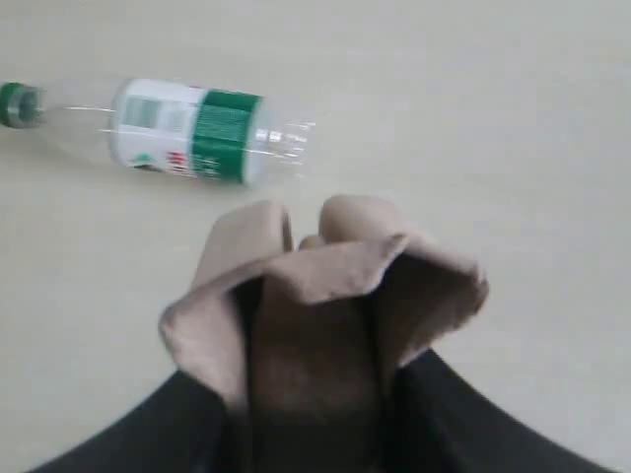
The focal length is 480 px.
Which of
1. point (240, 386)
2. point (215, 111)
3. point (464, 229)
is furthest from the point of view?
point (464, 229)

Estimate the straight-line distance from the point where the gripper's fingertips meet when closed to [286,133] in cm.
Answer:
24.0

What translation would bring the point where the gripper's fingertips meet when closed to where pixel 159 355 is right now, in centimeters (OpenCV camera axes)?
(-10.0, 5.8, 19.7)

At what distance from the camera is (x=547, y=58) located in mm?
403

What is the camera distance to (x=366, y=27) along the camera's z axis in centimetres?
42.0

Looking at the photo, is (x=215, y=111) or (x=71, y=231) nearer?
(x=215, y=111)

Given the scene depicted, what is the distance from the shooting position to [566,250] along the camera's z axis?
0.341 meters

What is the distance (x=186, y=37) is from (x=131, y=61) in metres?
0.050

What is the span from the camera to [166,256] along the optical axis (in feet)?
1.127

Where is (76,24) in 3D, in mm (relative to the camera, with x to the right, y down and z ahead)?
(-207, -168, 427)

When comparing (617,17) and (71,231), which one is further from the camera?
(617,17)

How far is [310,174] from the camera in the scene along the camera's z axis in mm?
367

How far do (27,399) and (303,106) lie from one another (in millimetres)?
278

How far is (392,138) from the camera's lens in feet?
1.239

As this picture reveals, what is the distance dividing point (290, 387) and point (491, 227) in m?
0.296

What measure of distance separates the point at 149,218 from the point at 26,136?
126 mm

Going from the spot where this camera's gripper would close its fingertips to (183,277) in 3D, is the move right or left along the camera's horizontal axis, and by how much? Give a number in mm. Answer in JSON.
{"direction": "left", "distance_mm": 90}

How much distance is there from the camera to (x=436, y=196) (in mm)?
358

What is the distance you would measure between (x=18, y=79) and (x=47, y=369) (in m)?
0.241

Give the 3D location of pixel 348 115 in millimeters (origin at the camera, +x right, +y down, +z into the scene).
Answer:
(27, -80, 386)

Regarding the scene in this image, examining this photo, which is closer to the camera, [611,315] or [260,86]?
[611,315]

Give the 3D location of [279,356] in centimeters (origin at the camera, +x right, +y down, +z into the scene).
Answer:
(-0.7, 2.7, 9.3)

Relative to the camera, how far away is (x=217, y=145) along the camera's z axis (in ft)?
1.029

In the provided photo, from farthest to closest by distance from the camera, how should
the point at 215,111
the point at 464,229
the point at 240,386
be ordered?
the point at 464,229 > the point at 215,111 > the point at 240,386

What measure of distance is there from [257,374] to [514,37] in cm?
41.1

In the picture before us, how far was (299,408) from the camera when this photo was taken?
8.1 centimetres

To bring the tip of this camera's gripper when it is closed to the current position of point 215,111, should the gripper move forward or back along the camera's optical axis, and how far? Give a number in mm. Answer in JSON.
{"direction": "forward", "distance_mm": 195}
